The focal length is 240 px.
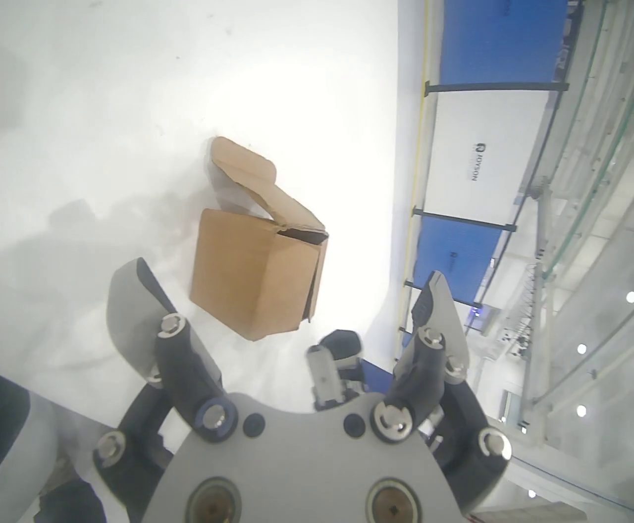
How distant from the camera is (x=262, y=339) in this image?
31.6 centimetres

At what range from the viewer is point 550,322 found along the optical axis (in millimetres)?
4663

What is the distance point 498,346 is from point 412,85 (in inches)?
232.30

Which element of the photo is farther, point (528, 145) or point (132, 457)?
point (528, 145)

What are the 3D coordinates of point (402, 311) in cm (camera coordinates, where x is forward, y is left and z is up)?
(474.0, -190.8, -101.0)

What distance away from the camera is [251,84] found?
199 millimetres

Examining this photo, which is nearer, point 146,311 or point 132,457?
point 132,457

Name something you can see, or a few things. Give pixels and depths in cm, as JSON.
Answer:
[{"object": "carton", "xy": [247, 273], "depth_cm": 16.9}]

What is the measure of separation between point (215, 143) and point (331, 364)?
211mm

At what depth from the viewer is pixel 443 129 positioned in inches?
99.33

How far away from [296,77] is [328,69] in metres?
0.06

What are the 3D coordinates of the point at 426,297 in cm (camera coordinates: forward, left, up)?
(10.5, -5.3, -1.6)

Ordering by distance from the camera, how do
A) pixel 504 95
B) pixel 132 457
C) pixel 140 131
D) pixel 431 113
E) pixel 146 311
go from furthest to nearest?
1. pixel 431 113
2. pixel 504 95
3. pixel 140 131
4. pixel 146 311
5. pixel 132 457

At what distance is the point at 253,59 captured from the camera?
194 millimetres

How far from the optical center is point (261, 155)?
0.23 meters

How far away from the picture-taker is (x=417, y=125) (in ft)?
8.21

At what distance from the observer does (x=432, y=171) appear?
287.3 centimetres

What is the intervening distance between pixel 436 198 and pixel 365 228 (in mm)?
3059
